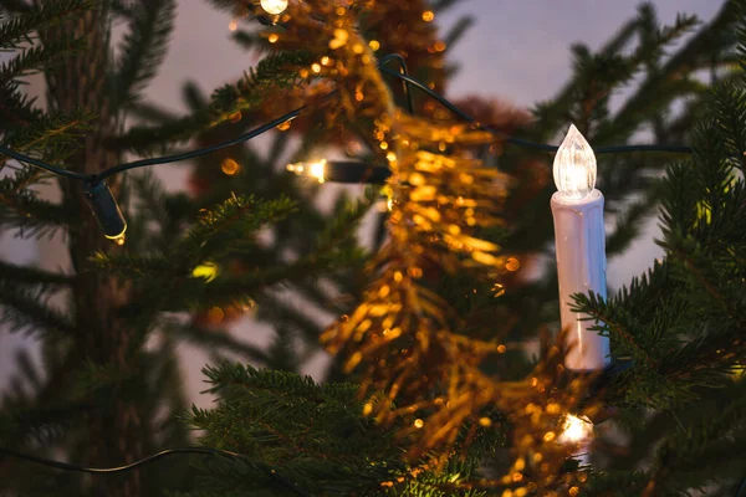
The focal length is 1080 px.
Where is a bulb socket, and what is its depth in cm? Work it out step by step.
Pixel: (354, 172)
Edges: (325, 170), (391, 174)
Apparent size = √((391 - 325)² + (174 - 170)²) = 66 px
Physical size ≈ 3.3 cm
Depth = focal length × physical size / apparent size = 1080 × 3.3 / 66 = 54.0 cm
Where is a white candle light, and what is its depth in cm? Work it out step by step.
Pixel: (578, 247)
Edges: (573, 126), (586, 369)
Apparent size = √((586 - 573)² + (369 - 126)²) = 243 px
Physical size ≈ 10.8 cm
Depth = focal length × physical size / apparent size = 1080 × 10.8 / 243 = 48.0 cm
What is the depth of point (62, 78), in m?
0.671
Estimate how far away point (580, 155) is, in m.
0.479
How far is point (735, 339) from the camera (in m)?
0.443
